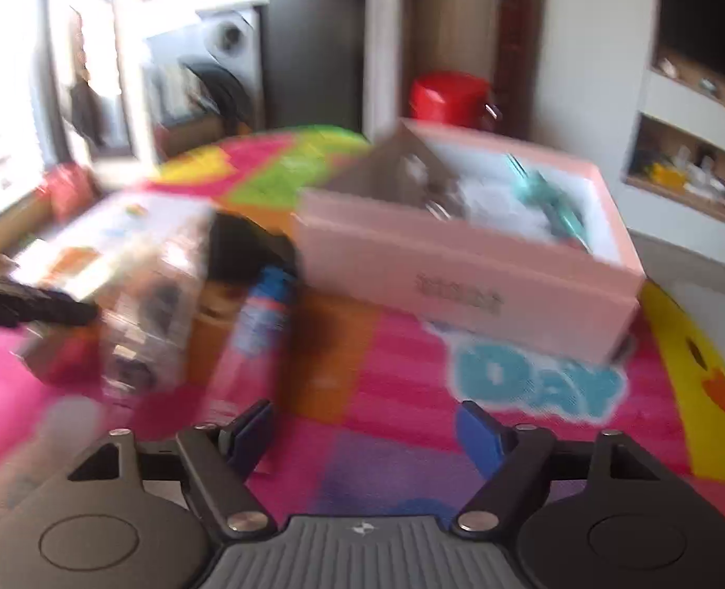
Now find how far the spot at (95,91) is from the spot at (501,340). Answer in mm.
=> 2185 mm.
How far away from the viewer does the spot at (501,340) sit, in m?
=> 0.209 m.
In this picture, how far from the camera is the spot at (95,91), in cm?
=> 144.9 cm.
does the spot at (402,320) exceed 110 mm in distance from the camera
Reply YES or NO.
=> YES.
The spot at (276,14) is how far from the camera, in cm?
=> 102.1 cm.
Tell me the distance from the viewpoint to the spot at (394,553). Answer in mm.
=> 48 mm.
